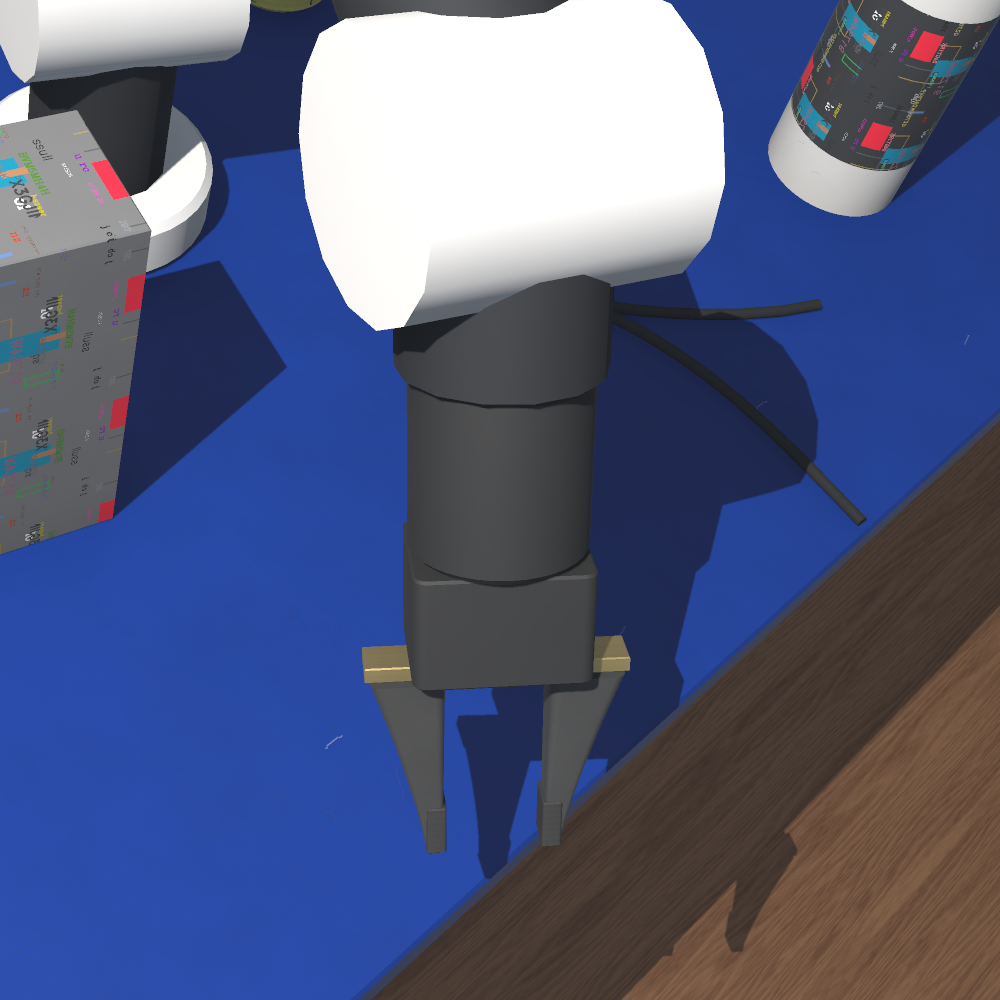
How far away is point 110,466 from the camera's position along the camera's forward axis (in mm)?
807

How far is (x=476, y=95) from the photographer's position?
50.3 cm

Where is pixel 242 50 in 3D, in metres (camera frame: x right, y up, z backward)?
(-0.156, 0.272, -1.063)

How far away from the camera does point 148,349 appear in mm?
910

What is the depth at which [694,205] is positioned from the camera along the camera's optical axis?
21.44 inches

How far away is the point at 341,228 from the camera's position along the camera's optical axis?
557 mm

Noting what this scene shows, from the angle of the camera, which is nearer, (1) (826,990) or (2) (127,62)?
(2) (127,62)

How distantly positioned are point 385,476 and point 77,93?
0.241m

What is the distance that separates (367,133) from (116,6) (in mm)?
332

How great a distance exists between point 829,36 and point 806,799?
107.4 centimetres

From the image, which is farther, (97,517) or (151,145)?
(151,145)

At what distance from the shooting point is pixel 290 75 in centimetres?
106.0

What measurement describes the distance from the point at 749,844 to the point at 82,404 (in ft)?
4.175

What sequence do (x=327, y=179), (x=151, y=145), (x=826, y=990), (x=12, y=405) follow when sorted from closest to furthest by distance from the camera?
1. (x=327, y=179)
2. (x=12, y=405)
3. (x=151, y=145)
4. (x=826, y=990)

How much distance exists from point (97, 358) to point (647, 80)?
0.305 m

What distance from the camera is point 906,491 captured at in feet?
3.236

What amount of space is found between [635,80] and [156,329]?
0.451 meters

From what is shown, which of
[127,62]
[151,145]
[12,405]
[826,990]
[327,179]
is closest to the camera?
[327,179]

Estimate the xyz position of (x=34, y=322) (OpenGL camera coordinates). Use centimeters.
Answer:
(-18.4, 7.0, -69.6)

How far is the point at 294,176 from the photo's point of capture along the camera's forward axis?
1.011 meters

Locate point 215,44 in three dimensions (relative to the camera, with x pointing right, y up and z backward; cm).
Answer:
(-13.7, 22.0, -84.8)

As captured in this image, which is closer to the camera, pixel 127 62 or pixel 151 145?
pixel 127 62

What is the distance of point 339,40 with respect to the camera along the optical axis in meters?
0.527
